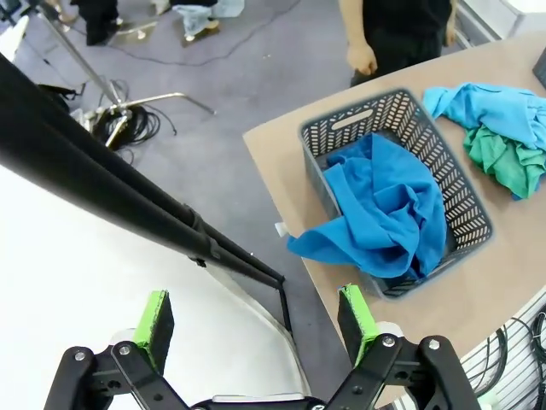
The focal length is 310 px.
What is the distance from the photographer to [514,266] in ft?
1.588

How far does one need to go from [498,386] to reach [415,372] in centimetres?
77.8

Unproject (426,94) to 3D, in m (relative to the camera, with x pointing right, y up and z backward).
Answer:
(0.344, 0.249, -0.597)

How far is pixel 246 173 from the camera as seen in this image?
1568 millimetres

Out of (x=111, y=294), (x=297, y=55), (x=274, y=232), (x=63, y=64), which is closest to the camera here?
(x=111, y=294)

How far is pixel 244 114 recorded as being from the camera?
1.676 m

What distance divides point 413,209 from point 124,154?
1.716m

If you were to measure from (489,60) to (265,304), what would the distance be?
4.248 ft

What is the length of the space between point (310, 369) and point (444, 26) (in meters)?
1.429

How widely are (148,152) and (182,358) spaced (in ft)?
4.684

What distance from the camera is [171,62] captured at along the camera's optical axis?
187.6 centimetres

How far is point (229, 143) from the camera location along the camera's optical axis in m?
1.632

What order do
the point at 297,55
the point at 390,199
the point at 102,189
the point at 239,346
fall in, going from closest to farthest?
the point at 102,189, the point at 390,199, the point at 239,346, the point at 297,55

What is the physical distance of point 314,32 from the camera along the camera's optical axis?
1.826 meters

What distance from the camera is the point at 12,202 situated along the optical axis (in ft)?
1.521

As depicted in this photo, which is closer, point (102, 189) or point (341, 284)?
point (102, 189)

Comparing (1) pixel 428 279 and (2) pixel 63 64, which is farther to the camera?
(2) pixel 63 64

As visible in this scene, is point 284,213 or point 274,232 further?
point 274,232

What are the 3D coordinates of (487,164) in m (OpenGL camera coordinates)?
(0.424, 0.083, -0.501)

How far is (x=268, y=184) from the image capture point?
23.00 inches

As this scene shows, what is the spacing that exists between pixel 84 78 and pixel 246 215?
1.780 meters

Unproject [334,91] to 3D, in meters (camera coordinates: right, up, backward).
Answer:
(0.358, 0.654, -1.658)

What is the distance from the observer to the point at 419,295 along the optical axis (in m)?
0.498
